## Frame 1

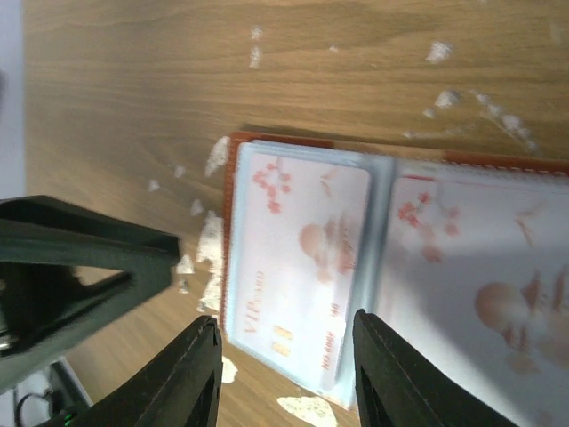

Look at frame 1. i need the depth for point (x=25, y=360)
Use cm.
12.9 centimeters
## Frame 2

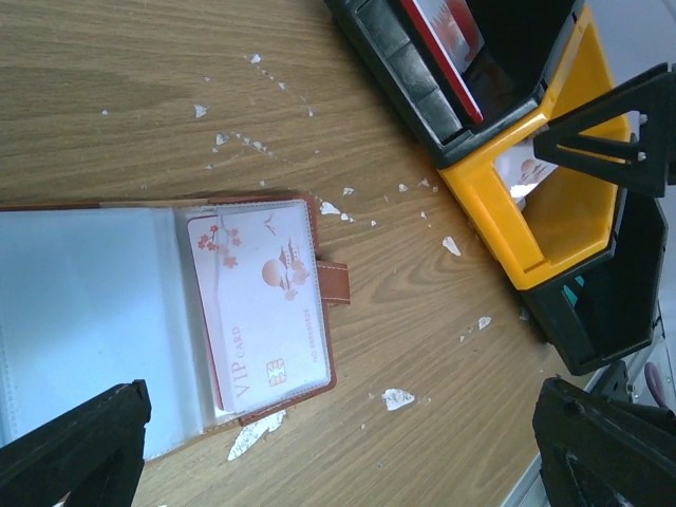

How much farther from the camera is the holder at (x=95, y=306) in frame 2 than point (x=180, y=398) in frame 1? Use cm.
7.9 centimeters
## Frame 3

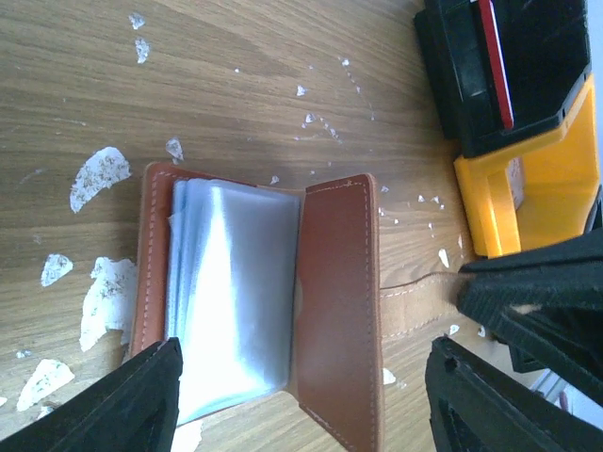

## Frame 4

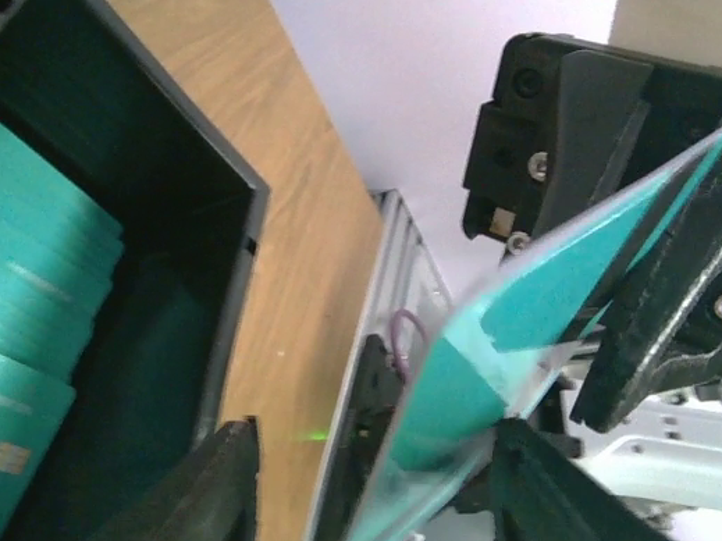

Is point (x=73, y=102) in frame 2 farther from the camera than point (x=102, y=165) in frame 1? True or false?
false
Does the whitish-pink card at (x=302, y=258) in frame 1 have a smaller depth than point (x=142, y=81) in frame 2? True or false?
true
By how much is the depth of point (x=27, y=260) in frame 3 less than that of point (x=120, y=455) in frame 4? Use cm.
6.1 centimeters
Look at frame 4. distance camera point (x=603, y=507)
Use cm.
6.2 centimeters
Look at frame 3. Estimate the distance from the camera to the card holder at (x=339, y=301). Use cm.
13.8 centimeters
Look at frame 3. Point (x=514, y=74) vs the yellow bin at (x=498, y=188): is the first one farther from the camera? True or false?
true
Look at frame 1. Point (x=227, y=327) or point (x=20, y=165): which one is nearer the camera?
point (x=227, y=327)
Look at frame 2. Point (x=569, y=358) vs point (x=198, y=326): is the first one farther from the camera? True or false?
true
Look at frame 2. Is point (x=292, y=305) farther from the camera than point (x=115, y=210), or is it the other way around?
point (x=292, y=305)
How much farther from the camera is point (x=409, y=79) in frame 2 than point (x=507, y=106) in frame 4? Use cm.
9.1 centimeters
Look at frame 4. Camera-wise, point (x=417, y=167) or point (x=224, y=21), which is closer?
point (x=224, y=21)
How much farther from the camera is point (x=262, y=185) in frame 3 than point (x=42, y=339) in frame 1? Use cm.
5.1 centimeters
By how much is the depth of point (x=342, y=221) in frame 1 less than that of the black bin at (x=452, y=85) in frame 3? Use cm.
14.4 centimeters
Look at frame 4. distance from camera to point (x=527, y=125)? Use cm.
14.5 centimeters
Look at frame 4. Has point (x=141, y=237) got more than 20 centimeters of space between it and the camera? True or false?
true
